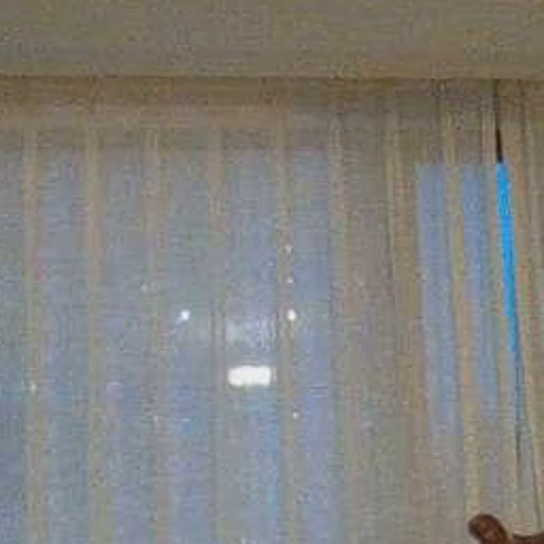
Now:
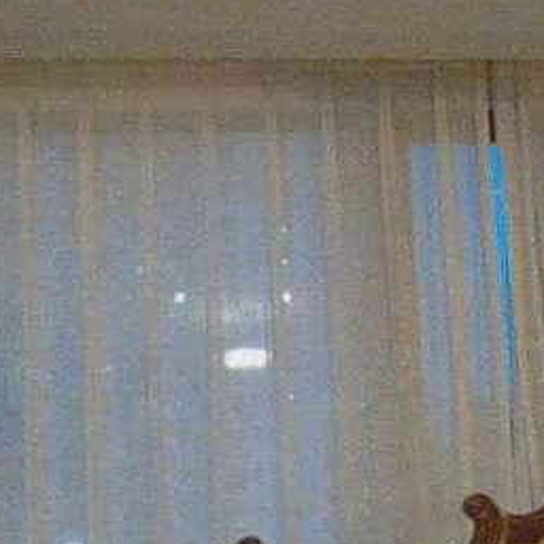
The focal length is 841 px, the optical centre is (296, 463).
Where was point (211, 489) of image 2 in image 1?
[214, 508]
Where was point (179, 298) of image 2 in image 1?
[184, 316]
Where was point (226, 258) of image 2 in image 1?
[231, 275]
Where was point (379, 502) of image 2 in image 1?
[383, 522]
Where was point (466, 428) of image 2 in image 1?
[472, 447]
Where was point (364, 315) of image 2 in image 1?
[369, 333]
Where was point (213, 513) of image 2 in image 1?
[216, 531]
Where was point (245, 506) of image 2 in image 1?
[247, 525]
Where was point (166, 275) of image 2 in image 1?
[171, 292]
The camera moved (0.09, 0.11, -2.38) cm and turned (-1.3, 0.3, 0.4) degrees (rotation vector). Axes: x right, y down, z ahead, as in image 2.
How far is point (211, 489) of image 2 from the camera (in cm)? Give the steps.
In image 1: (214, 508)
Lens distortion: small
Corrected for the turn = (214, 508) rotated by (1.3, -0.3, -0.4) degrees = (210, 489)
Disparity in x = 210 − 211 = -1 px, too small to triangulate
Estimated depth ≈ 265.4 cm
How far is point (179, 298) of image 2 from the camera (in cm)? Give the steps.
In image 1: (184, 316)
Lens distortion: small
Corrected for the turn = (184, 316) rotated by (1.3, -0.3, -0.4) degrees = (178, 297)
Disparity in x = 178 − 179 = -1 px, too small to triangulate
Estimated depth ≈ 265.8 cm
